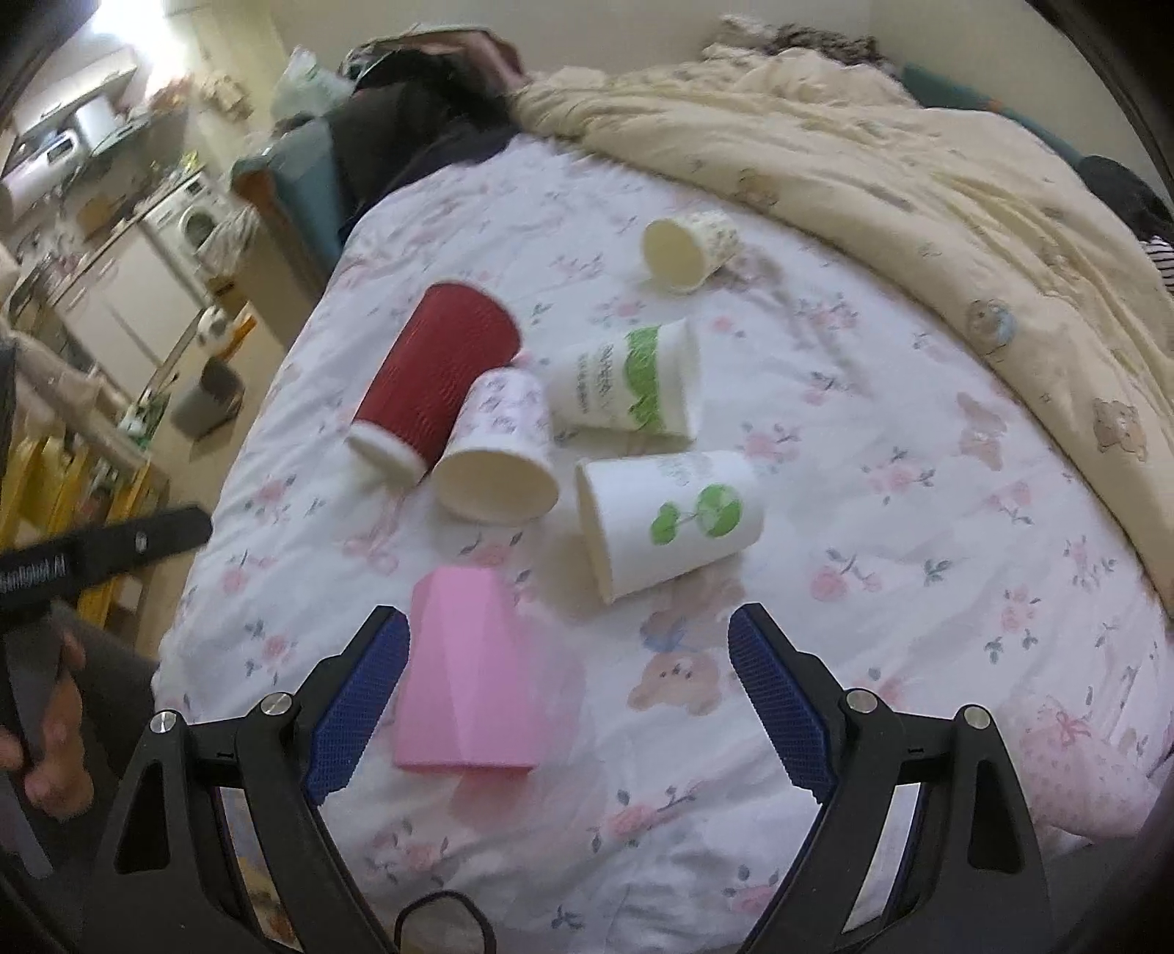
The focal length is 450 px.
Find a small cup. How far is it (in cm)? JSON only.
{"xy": [495, 475], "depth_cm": 23.7}
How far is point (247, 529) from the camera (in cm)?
28.2
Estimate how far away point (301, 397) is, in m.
0.342
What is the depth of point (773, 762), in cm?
16.6
